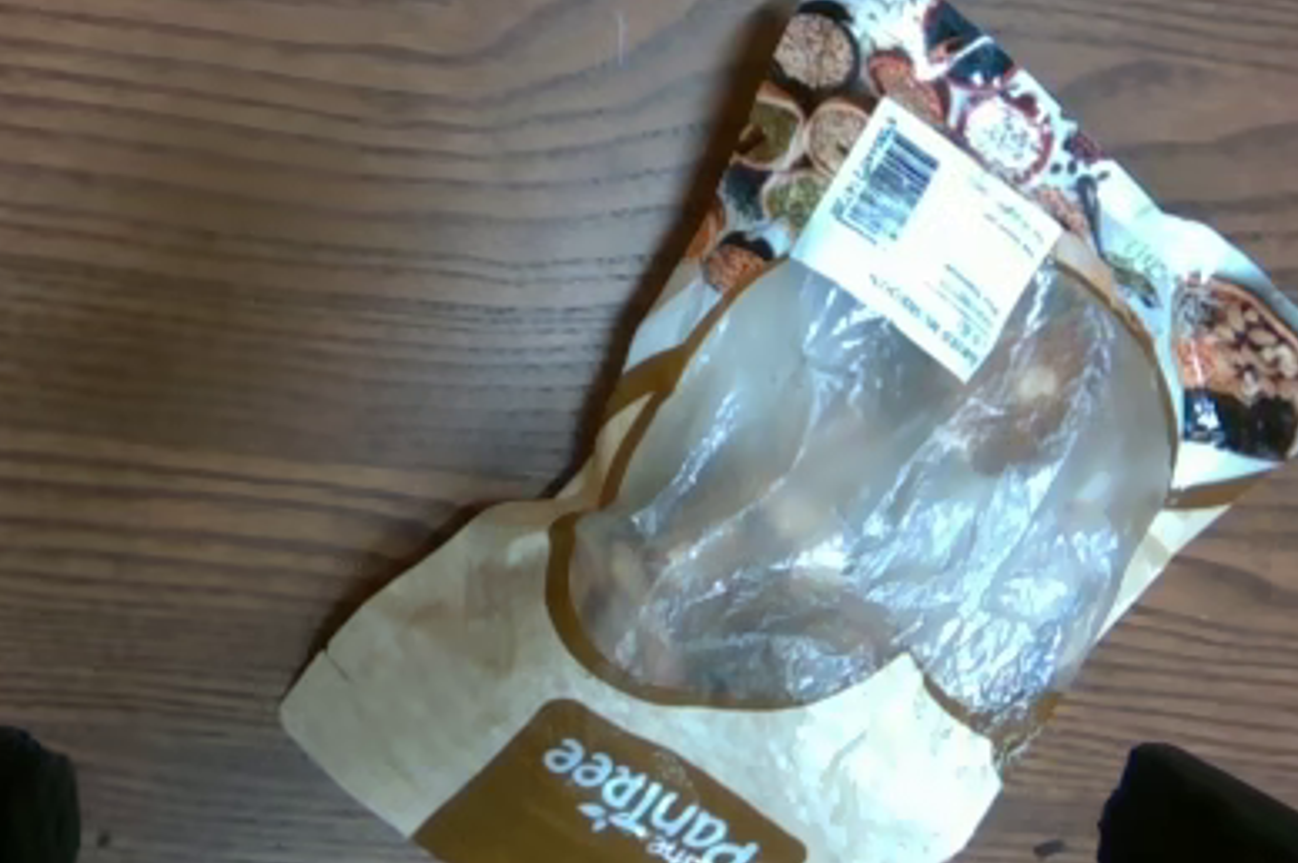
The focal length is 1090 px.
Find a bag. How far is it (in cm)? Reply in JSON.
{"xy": [684, 704], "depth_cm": 22.2}
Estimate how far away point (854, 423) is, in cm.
21.9
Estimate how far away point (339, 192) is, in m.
0.255
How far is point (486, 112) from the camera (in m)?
0.257
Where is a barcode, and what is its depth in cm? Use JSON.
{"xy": [891, 185], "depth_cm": 21.7}
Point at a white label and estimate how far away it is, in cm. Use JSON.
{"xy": [928, 239], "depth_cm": 21.6}
